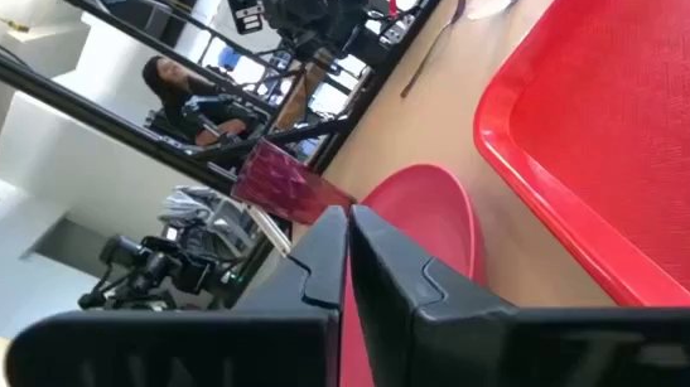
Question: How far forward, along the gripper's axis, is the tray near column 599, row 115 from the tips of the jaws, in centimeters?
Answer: 16.5 cm

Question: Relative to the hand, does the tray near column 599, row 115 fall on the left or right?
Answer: right

